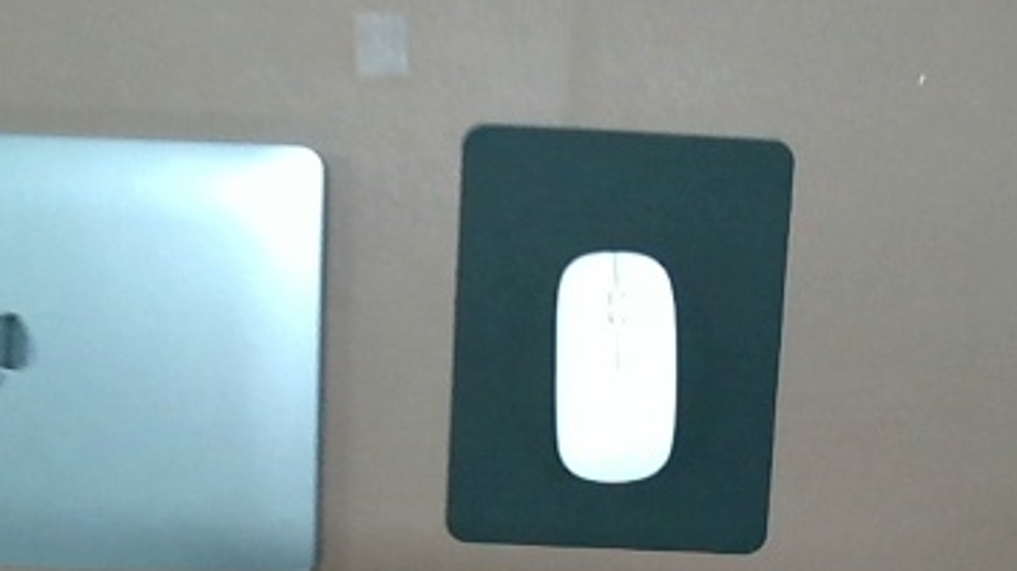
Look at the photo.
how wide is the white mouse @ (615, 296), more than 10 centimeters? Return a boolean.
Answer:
false
